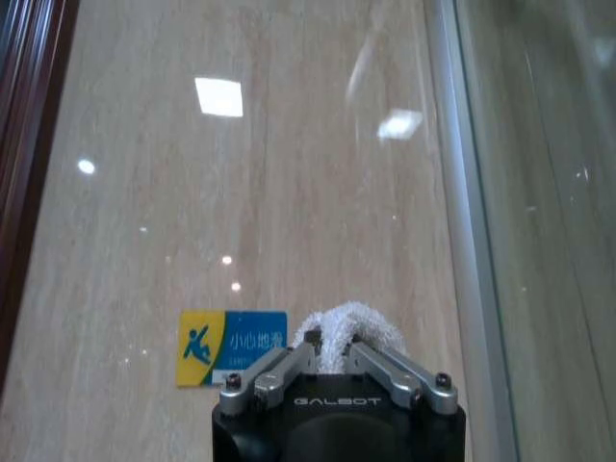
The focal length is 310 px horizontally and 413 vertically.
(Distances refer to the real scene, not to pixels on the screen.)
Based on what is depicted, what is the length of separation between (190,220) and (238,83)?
155 millimetres

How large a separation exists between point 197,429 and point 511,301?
390 millimetres

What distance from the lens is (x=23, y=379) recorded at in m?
0.304

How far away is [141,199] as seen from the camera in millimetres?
361

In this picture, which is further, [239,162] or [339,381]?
[239,162]

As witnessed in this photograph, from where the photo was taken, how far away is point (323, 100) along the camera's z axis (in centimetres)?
43.1

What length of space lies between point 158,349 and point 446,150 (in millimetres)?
416

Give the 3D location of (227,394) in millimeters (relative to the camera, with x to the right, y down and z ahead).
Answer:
(-34, 47, 125)

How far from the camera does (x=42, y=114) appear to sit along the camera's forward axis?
35.1cm

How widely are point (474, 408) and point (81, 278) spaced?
456mm

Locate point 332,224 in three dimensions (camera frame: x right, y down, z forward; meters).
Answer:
(0.025, -0.012, 0.392)

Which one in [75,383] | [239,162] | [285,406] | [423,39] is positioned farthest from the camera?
[423,39]

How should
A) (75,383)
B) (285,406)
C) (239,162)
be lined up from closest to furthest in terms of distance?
(285,406), (75,383), (239,162)

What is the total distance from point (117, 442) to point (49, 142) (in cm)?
26.1

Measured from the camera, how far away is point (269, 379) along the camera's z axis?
0.134m

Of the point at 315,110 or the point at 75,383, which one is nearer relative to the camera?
the point at 75,383

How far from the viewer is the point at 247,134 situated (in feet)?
1.314

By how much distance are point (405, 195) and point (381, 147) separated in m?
0.060

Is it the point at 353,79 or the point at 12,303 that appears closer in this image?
the point at 12,303

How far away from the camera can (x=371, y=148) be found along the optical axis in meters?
0.427

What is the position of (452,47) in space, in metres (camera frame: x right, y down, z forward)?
(0.221, -0.223, 0.490)

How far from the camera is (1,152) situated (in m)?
0.328

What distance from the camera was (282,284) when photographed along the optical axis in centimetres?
36.5
